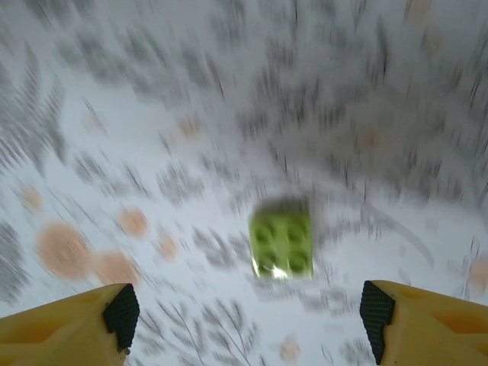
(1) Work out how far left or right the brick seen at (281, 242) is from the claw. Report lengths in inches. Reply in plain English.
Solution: The TCP must translate sideways to align with the brick seen at (281, 242), by 0.7 in to the right.
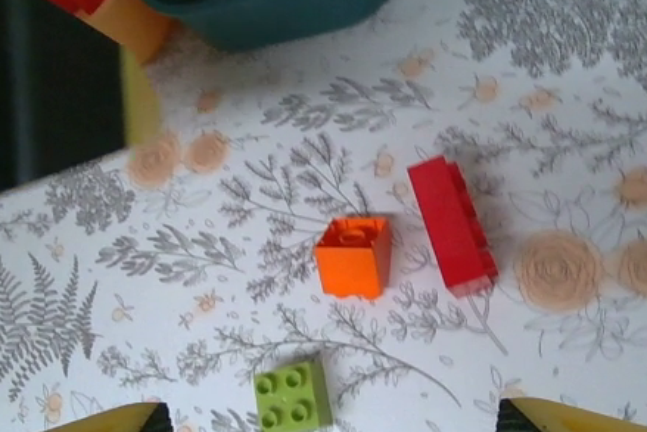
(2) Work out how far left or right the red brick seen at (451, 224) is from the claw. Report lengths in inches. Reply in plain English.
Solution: The TCP must translate sideways to align with the red brick seen at (451, 224), by 2.3 in to the right.
